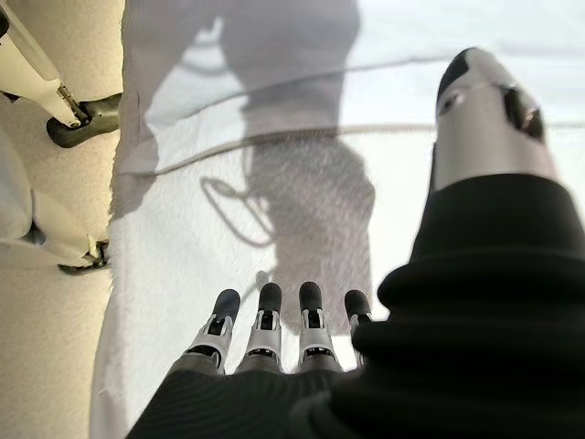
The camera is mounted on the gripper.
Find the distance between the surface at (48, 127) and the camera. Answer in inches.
approximately 23.3 inches

